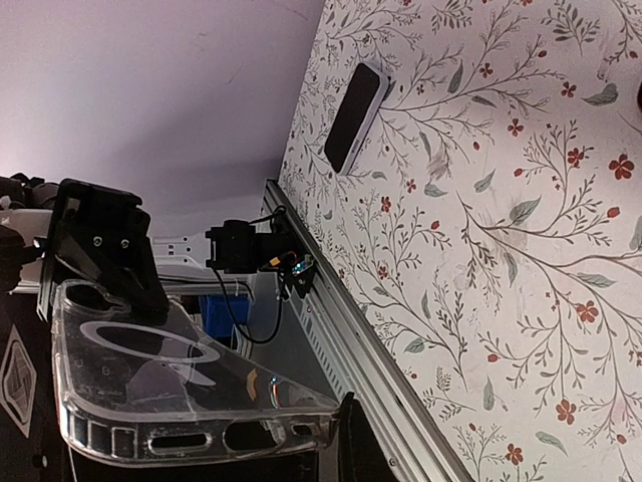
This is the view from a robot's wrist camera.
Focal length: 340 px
Operator: Would lifting the floral table cover near [479, 231] straight up in the picture leave it on the left side of the image?
Robot: no
Operator: Which of the gripper's sides, right or left, faces the black phone from the wrist camera's view?
Robot: right
Operator: From the camera's view, to sweep the black phone away from the gripper, do you sweep to the right?
Robot: yes
